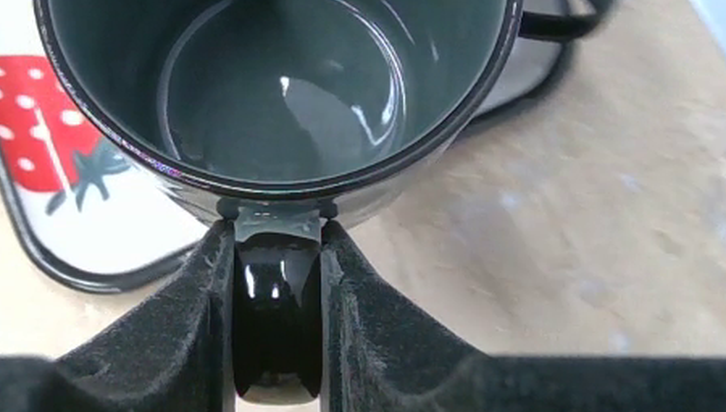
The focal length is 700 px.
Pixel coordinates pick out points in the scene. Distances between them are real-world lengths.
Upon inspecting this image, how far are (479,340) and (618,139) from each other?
11.0cm

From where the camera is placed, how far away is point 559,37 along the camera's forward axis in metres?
0.289

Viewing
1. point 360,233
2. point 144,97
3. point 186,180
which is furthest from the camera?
point 360,233

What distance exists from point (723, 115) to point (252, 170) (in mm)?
247

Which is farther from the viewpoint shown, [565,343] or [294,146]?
[565,343]

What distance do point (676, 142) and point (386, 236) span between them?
0.454 feet

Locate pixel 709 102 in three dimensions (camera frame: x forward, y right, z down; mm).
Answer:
(334, 156, -48)

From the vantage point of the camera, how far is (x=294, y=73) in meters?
0.186

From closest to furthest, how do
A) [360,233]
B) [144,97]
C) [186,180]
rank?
[186,180], [144,97], [360,233]

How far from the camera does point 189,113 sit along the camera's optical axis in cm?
18.0

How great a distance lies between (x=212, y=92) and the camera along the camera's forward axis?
0.598 ft

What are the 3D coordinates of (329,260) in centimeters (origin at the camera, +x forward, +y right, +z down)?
(11.7, -0.6, 0.9)

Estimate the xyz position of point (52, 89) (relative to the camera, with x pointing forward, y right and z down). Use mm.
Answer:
(312, -146, -54)

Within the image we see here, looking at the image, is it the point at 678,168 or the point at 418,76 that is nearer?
the point at 418,76

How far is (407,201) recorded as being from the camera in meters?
0.318

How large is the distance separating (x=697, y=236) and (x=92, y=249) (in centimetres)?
26.5

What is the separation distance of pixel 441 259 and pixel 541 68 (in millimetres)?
96

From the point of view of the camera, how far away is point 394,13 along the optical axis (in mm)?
177

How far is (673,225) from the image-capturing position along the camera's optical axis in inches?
12.79

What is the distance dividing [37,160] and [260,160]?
0.561ft

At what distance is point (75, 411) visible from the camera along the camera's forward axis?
3.4cm

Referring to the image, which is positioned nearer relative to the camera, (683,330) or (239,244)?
(239,244)

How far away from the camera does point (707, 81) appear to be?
33.6cm
